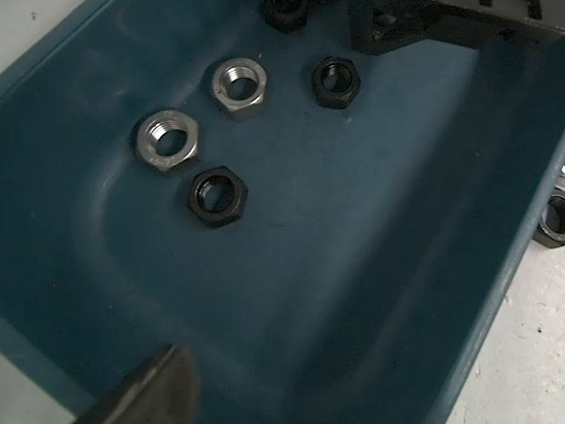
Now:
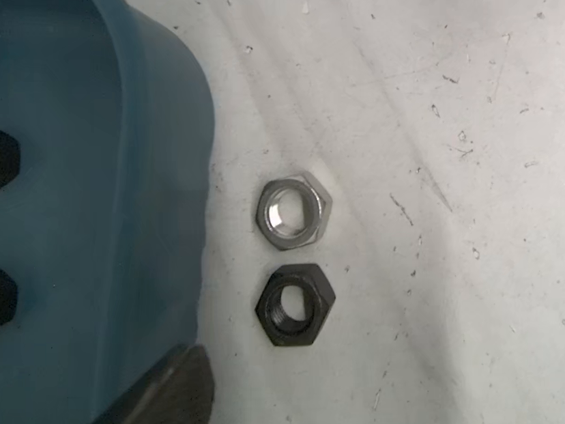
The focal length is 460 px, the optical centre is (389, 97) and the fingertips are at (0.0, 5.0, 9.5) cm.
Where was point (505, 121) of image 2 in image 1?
out of view
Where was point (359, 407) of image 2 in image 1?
[560, 319]
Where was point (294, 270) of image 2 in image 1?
[562, 194]
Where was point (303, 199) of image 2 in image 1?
out of view
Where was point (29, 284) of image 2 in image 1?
[364, 95]
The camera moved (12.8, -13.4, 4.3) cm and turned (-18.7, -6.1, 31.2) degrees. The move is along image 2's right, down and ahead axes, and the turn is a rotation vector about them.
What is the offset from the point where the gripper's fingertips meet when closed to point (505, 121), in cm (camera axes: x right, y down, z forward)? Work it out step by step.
Match in image 1: out of view, so can't triangulate
Depth ≈ 16.9 cm
Right of the camera = (x - centre x) × depth / focal length = (505 - 389) × 16.9 / 460 = 4.3 cm
Down from the camera = (y - centre y) × depth / focal length = (121 - 97) × 16.9 / 460 = 0.9 cm
From the fingertips = (right, down, depth) - fingertips = (4.3, 0.9, 16.9) - (0.0, 5.0, 9.5) = (4.3, -4.1, 7.4) cm
If I closed now, would that point be between the fingertips? no
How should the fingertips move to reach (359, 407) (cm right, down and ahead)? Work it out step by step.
Match in image 1: (560, 319)
Lens distortion: small
Without the rotation = (560, 319) rotated by (18.7, 6.1, -31.2) degrees = (655, 39)
Shift in y = 39 - 407 = -368 px
Pixels from centre = 39 - 97 = -58 px
Depth = (focal length × move down - pixels from centre × move ahead) / shift = (460 × (-13.4) - (-58) × 4.3) / (-368) = (-6164 - (-249.4)) / (-368) = -5914.6 / (-368) = 16.1 cm
Right of the camera ≈ -1.1 cm
Down from the camera ≈ 10.2 cm
From the fingertips = (right, down, depth) - fingertips = (-1.1, 10.2, 16.1) - (0.0, 5.0, 9.5) = (-1.1, 5.2, 6.6) cm
If I closed now, would that point be between the fingertips? no
